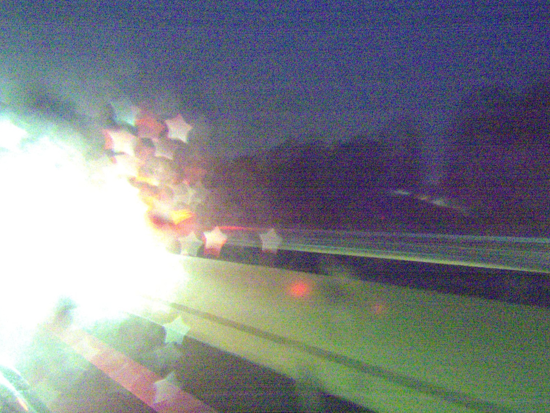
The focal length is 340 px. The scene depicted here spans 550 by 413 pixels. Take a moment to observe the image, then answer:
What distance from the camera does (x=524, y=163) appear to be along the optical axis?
3232 centimetres

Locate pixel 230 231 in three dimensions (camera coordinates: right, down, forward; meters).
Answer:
(-5.81, 3.26, 45.42)

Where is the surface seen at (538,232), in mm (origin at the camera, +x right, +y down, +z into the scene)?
(20085, 1943, 25724)

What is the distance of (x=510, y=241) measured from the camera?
23954mm

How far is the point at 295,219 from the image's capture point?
43878mm

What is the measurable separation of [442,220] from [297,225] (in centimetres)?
1636

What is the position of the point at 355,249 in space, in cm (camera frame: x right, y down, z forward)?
(121, 64, 516)

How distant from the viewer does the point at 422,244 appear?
2819 cm

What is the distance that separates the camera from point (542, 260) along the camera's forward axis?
14009 millimetres

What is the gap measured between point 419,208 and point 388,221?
3.43m

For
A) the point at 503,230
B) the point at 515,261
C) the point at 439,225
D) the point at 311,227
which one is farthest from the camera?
the point at 311,227

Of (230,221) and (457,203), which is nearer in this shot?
(457,203)

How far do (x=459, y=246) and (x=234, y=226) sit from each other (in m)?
30.7

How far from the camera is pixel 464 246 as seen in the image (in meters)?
26.1

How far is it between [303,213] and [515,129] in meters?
23.7

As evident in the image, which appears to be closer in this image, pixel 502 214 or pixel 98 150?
pixel 98 150

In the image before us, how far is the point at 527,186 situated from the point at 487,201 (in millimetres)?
4757

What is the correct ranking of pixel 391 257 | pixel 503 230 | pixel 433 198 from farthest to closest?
pixel 433 198, pixel 503 230, pixel 391 257

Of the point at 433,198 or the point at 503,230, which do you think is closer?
the point at 503,230

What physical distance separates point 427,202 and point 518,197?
7703 millimetres

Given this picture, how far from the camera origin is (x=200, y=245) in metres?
8.01

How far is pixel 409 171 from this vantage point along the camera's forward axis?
40.6 m

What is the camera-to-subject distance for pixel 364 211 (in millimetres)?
38435
